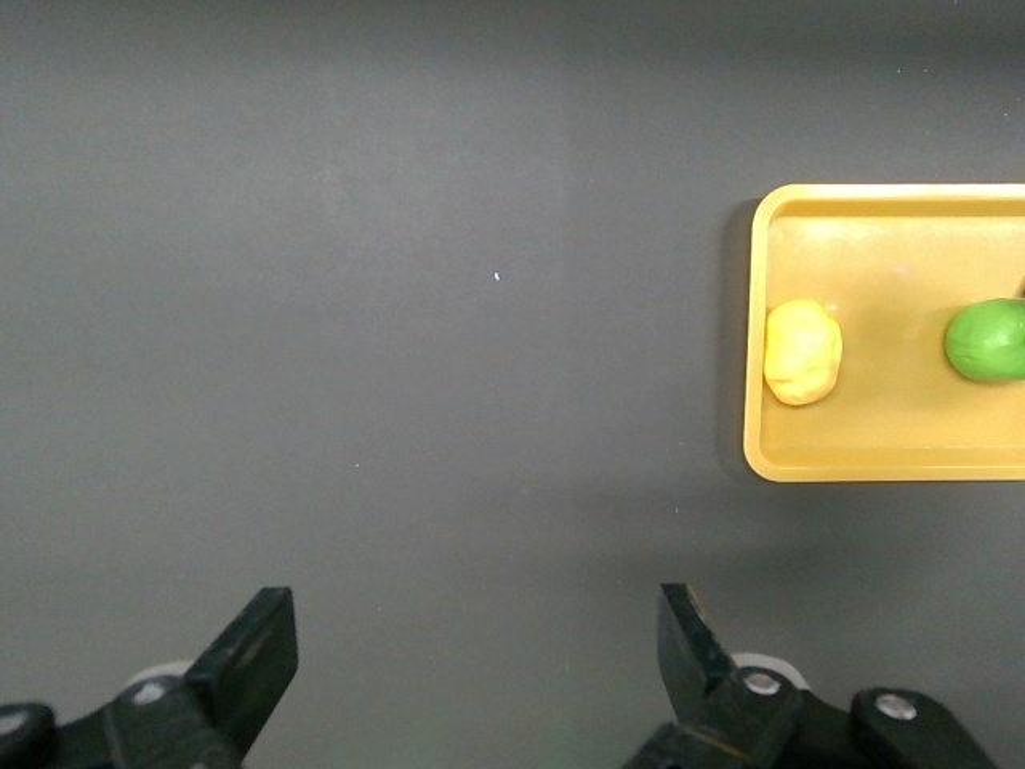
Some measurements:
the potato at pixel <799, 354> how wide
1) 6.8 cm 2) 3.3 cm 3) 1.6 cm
1) 6.8 cm
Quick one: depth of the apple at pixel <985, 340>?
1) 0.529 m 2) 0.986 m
1) 0.529 m
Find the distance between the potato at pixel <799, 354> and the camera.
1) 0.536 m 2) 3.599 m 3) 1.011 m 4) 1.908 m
1) 0.536 m
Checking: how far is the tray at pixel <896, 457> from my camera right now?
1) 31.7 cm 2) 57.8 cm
2) 57.8 cm
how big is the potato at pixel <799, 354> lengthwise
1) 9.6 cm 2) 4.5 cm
1) 9.6 cm
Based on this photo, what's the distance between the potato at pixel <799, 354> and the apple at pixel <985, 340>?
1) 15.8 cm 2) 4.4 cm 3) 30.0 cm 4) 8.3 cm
1) 15.8 cm
